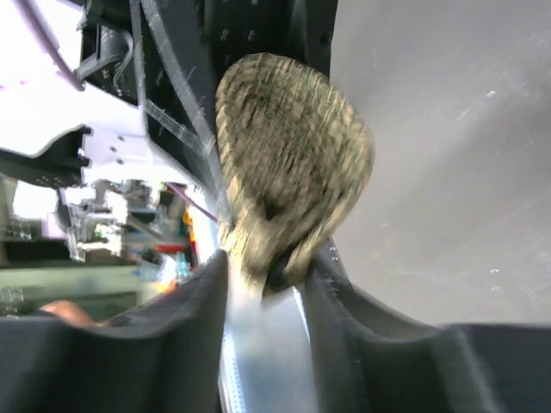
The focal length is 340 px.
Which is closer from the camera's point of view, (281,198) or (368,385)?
(368,385)

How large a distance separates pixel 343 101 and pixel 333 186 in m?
0.034

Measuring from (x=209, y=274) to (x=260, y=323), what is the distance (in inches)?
25.19

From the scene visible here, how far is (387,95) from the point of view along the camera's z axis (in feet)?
1.424

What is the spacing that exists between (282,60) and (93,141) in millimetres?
395

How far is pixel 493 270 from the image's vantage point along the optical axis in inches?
12.32

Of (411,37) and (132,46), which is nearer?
(132,46)

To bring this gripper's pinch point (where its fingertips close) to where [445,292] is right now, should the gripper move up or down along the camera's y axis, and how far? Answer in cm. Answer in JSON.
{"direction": "down", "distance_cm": 6.8}

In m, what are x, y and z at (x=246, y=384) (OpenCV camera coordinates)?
(-0.065, 0.394, 0.755)

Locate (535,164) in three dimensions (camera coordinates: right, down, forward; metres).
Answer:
(0.223, -0.038, 0.286)

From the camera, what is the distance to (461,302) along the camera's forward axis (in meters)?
0.338

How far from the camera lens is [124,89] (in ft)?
0.895

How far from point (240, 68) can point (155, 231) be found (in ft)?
13.365

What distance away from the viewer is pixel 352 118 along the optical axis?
0.128m

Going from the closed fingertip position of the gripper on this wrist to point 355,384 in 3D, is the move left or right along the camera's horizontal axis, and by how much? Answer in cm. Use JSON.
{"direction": "right", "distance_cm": 1.8}

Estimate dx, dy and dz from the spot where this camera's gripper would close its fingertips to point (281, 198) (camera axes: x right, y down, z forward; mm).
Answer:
(6, -25, -15)

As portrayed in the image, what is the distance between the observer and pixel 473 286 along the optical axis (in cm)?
32.9

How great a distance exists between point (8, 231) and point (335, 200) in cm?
613.0

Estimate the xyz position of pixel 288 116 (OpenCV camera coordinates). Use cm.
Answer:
(0.6, -4.0, 14.7)

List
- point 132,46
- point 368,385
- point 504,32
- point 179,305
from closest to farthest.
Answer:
point 368,385
point 179,305
point 132,46
point 504,32

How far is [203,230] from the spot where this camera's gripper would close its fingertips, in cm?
96.1

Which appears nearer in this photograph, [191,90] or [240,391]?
[191,90]

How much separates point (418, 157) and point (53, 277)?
5.972m

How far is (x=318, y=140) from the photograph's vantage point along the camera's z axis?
0.448 ft

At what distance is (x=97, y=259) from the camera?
5.350m

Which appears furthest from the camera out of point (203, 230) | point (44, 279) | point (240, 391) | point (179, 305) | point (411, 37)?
point (44, 279)

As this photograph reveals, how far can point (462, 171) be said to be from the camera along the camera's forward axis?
343 mm
